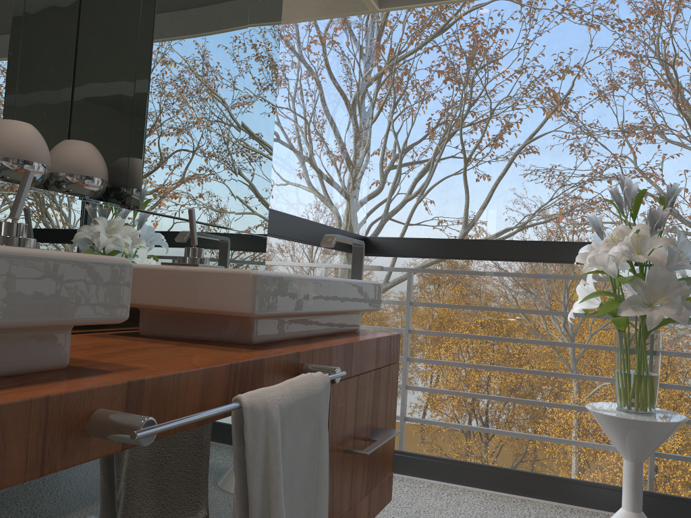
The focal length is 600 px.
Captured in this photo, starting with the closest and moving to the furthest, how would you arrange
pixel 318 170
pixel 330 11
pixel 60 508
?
pixel 60 508, pixel 330 11, pixel 318 170

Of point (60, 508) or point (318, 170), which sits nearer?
point (60, 508)

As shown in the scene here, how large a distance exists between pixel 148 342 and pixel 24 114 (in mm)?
631

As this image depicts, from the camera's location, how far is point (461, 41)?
5198mm

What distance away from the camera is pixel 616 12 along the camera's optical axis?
15.2 ft

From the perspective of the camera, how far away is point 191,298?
3.75 ft

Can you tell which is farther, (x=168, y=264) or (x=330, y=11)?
(x=330, y=11)

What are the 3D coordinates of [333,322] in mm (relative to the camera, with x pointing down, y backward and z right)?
(181, -1567, -31)

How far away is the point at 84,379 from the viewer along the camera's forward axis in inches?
27.7

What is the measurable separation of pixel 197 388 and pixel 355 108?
43.3 feet

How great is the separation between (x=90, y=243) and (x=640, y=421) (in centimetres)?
166

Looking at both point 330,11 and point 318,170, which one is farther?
point 318,170

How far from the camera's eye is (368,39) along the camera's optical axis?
13.6m

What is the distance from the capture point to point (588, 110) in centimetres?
455

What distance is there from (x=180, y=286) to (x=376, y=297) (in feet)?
2.34

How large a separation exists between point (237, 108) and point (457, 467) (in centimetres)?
182

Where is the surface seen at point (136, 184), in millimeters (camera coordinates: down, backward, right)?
(-157, -1373, -479)

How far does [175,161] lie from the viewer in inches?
58.0

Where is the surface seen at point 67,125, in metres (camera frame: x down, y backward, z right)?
(-0.31, -1.46, -0.68)

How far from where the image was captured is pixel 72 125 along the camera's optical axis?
146 centimetres

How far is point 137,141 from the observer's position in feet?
4.53

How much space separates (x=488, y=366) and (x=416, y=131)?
279 centimetres

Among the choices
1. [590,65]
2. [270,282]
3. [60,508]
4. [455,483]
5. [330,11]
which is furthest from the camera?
[330,11]
